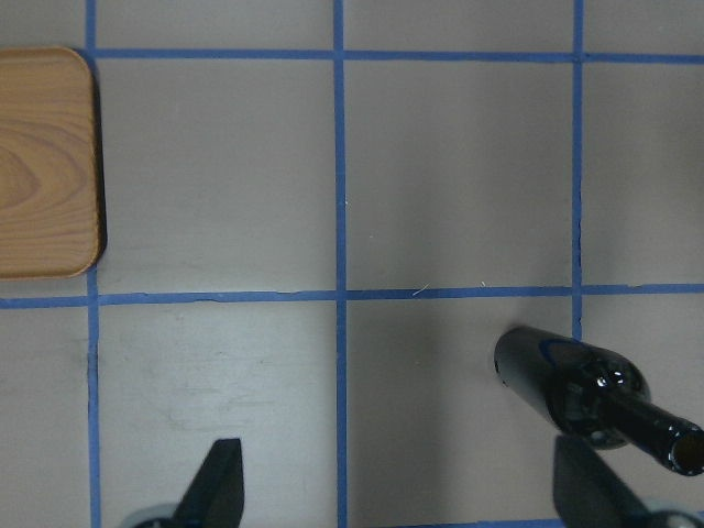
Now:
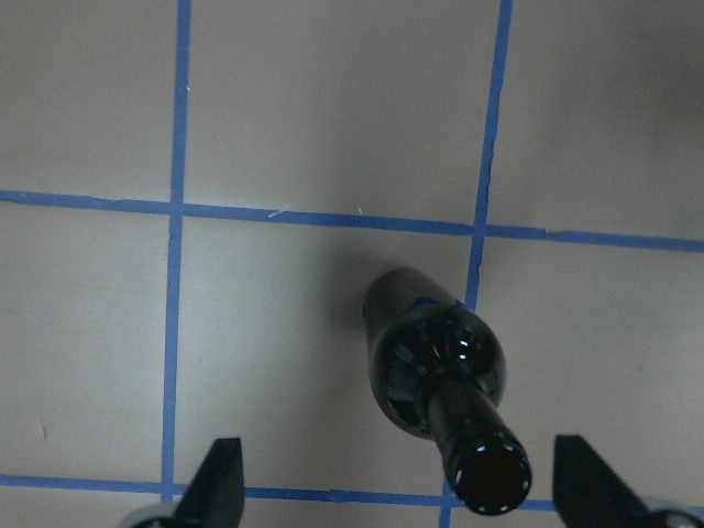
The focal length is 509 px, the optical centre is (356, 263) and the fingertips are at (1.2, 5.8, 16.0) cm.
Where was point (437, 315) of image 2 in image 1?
[587, 357]
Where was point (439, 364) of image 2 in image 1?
[606, 390]
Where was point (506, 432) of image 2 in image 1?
[687, 421]
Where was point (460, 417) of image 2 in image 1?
[650, 420]
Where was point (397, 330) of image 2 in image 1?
[564, 372]
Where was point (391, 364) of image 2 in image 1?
[565, 396]
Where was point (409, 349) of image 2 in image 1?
[578, 384]
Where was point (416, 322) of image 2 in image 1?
[575, 365]
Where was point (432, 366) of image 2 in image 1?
[601, 393]
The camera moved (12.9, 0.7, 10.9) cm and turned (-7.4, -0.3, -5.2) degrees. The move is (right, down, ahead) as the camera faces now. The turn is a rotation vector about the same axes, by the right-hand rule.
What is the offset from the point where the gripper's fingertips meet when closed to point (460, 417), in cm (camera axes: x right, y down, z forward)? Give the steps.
In image 1: (650, 420)
Lens distortion: small
Corrected for the turn = (650, 420) rotated by (7.4, 0.3, 5.2) degrees = (632, 376)
Parallax in x = 632 − 460 = 172 px
Pixels from centre = 632 − 356 = 276 px
Depth = (focal length × move right − pixels from centre × move ahead) / parallax = (509 × 12.9 − 276 × 10.9) / 172 = (6566.1 − 3008.4) / 172 = 3557.7 / 172 = 20.7 cm
Right of the camera = (x − centre x) × depth / focal length = (460 − 356) × 20.7 / 509 = 4.2 cm
Down from the camera = (y − centre y) × depth / focal length = (417 − 263) × 20.7 / 509 = 6.3 cm
Offset = (right, down, depth) − fingertips = (4.2, 6.3, 20.7) − (1.2, 5.8, 16.0) = (3.0, 0.5, 4.7) cm
If I closed now, would that point be between the fingertips? no
